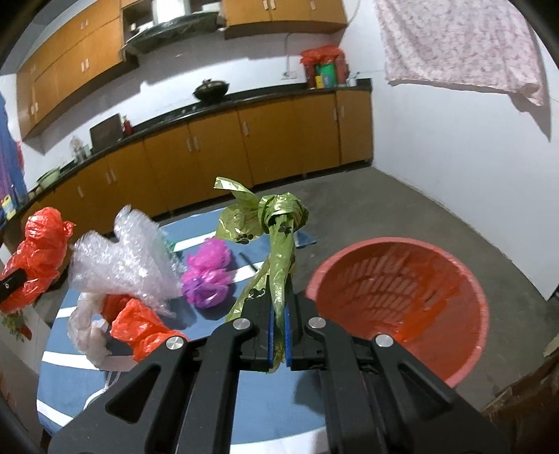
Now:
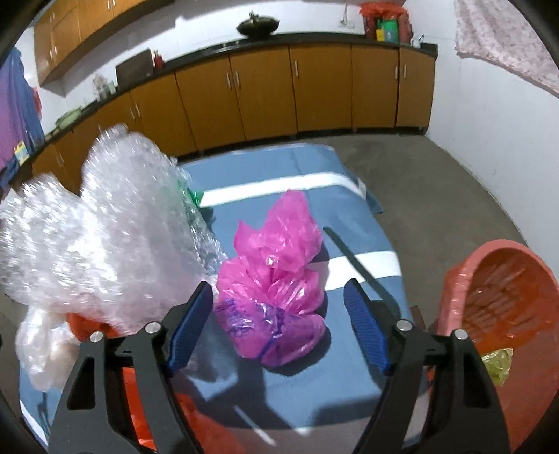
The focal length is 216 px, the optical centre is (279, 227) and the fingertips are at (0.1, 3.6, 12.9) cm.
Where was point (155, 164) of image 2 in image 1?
[150, 227]
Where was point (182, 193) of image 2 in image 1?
[164, 242]
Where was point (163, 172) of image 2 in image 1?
[154, 231]
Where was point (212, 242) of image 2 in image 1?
[182, 267]
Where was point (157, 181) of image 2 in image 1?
[152, 236]
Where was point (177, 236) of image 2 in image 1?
[164, 263]
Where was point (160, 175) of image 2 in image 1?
[153, 233]
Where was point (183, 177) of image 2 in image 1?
[164, 233]
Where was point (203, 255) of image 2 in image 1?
[178, 273]
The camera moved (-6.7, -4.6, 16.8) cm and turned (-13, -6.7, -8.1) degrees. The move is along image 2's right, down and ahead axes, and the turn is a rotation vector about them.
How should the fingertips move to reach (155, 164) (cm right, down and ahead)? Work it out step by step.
Same point in image 1: (150, 227)
Lens distortion: too large to triangulate
Depth by eye ≈ 15.5 cm
Right of the camera ≈ -10.4 cm
Down from the camera ≈ -5.3 cm
From the fingertips = (right, down, depth) − fingertips = (-10.4, -5.3, 15.5) − (0.1, 3.6, 12.9) = (-10.5, -8.9, 2.6) cm
Between the fingers? no
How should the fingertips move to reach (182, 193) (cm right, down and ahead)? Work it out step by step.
Same point in image 1: (164, 242)
Lens distortion: too large to triangulate
Depth by eye ≈ 18.4 cm
Right of the camera ≈ -9.0 cm
Down from the camera ≈ -3.2 cm
From the fingertips = (right, down, depth) − fingertips = (-9.0, -3.2, 18.4) − (0.1, 3.6, 12.9) = (-9.1, -6.8, 5.5) cm
Between the fingers? no
